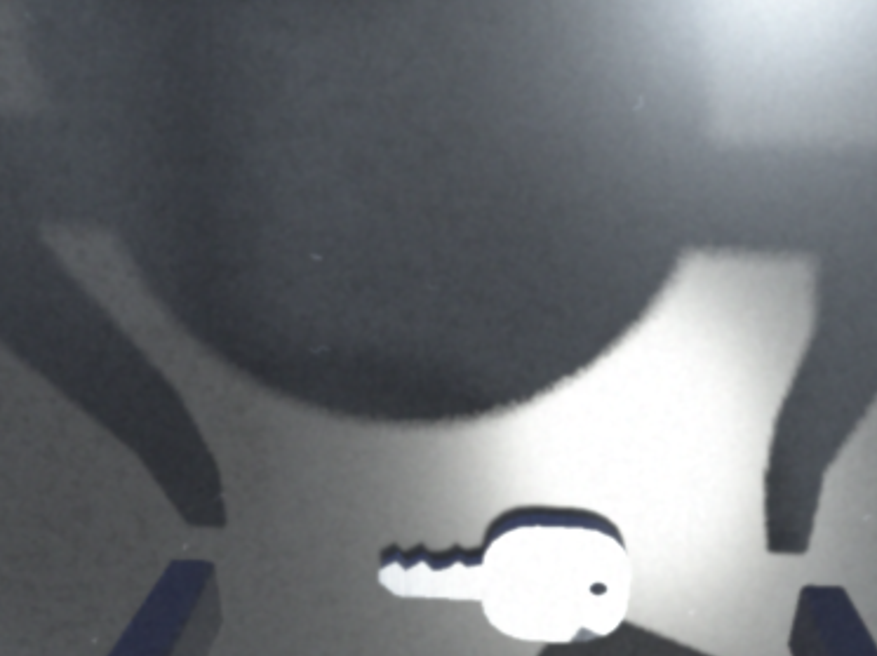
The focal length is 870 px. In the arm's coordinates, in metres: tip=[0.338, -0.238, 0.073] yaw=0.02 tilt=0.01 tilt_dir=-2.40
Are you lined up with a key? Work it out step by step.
Key: at (530, 577)
Going straight down, the gripper lands at: (507, 562)
Error right in the picture ~ 0.004 m
Error up in the picture ~ -0.003 m
Picture right, in the arm's axes = (cos(yaw), sin(yaw)) = (cos(0.02), sin(0.02)) = (1.000, 0.020)
Picture up, in the arm's axes = (-sin(yaw), cos(yaw)) = (-0.020, 1.000)
Move = error right * picture right + error up * picture up = 0.004 * (1.000, 0.020) + (-0.003) * (-0.020, 1.000) = (0.004, -0.003) m
Goal = tip + move = (0.338, -0.238) + (0.004, -0.003) = (0.342, -0.241) m
Length of the move = sqrt(0.004**2 + (-0.003)**2) = 0.005 m
Lined up (within 0.02 m)? 0.005 < 0.02, so yes
